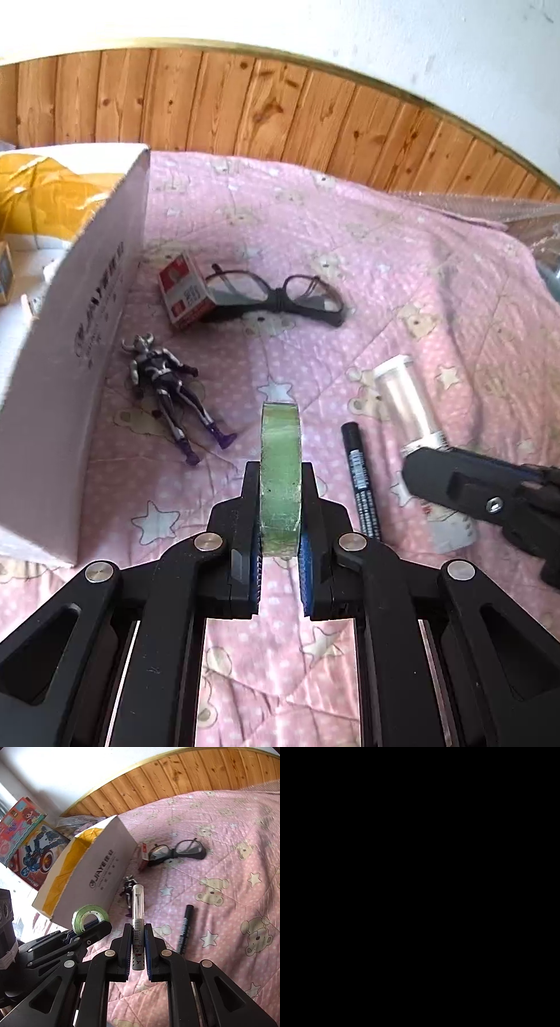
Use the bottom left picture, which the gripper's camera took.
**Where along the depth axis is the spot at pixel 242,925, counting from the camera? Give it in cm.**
About 14.0 cm.

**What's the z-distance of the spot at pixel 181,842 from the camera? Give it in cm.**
About 28.5 cm.

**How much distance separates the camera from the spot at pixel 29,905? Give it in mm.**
About 718 mm.

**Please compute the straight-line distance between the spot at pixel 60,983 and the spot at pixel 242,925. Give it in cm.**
About 21.1 cm.

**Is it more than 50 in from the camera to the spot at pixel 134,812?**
No.

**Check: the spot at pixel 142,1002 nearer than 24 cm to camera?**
Yes.

